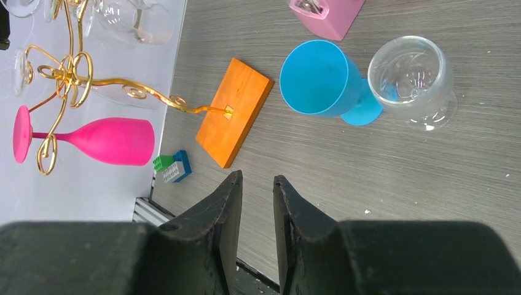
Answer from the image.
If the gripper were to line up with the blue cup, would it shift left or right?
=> right
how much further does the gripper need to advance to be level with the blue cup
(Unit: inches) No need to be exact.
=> 9
